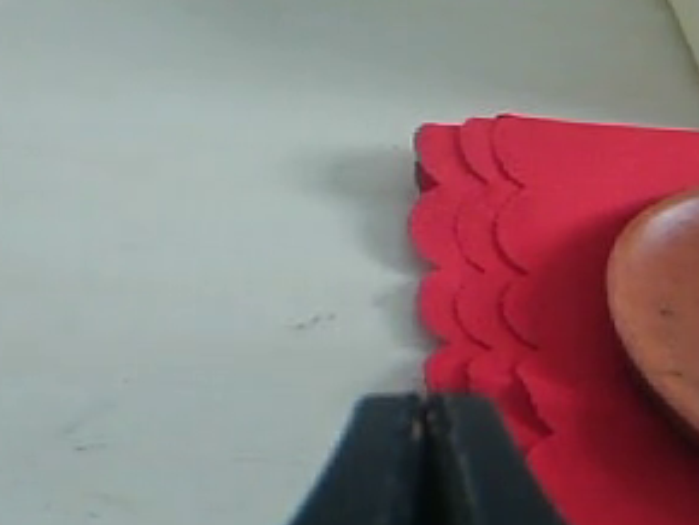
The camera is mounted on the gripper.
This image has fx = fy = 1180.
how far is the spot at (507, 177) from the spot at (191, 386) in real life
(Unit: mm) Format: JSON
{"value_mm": 138}

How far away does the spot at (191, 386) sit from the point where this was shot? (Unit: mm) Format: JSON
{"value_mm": 358}

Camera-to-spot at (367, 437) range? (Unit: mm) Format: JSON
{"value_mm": 105}

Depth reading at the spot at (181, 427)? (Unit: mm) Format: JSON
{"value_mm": 347}

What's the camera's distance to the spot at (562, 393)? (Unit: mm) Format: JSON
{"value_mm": 349}

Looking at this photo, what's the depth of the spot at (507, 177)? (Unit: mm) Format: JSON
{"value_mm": 421}

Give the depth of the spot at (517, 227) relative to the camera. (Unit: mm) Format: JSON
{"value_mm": 403}

